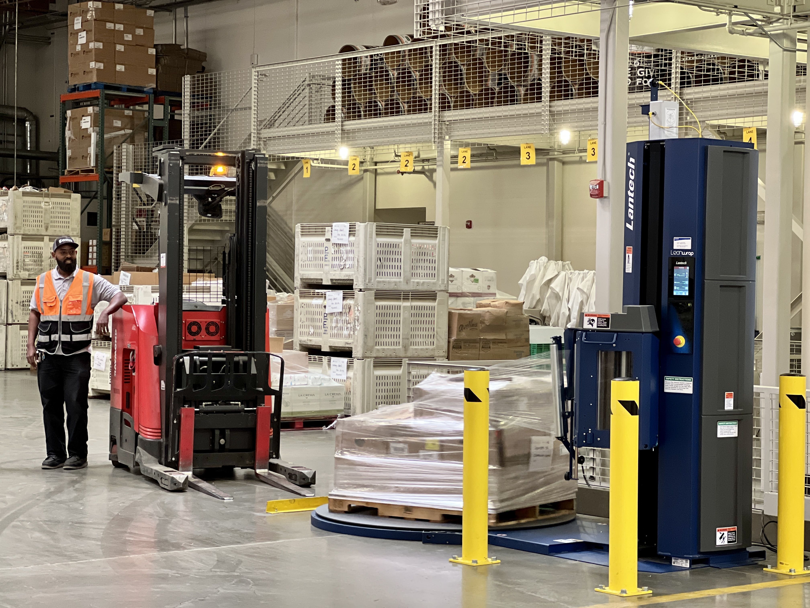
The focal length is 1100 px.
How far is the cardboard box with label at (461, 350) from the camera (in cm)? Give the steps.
Opposite edges: (447, 349), (479, 349)
Actual size ≈ 35.4 cm
Apparent size = 479 - 447 = 32 px
Depth = focal length × actual size / apparent size = 1100 × 35.4 / 32 = 1216.9 cm
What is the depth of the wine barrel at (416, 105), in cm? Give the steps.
Opposite edges: (405, 105), (429, 105)
Actual size ≈ 36.9 cm
Apparent size = 429 - 405 = 24 px
Depth = focal length × actual size / apparent size = 1100 × 36.9 / 24 = 1691.2 cm
